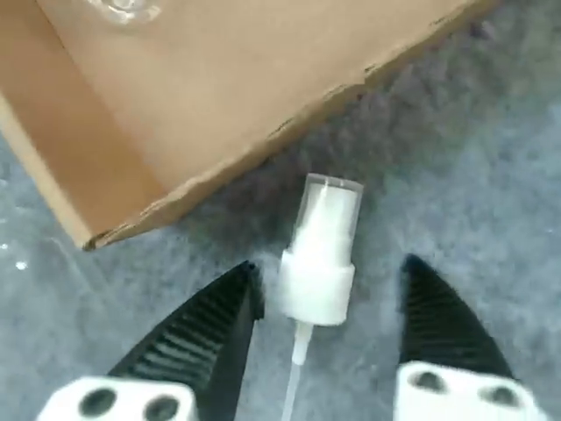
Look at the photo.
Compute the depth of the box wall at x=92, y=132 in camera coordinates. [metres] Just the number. 0.122
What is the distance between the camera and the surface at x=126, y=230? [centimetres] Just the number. 10.0
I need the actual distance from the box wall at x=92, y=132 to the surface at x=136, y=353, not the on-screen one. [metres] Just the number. 0.069
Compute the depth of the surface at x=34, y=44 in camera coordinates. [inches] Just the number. 4.8
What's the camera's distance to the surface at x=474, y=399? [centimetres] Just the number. 7.1
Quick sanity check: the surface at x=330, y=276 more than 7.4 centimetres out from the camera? Yes
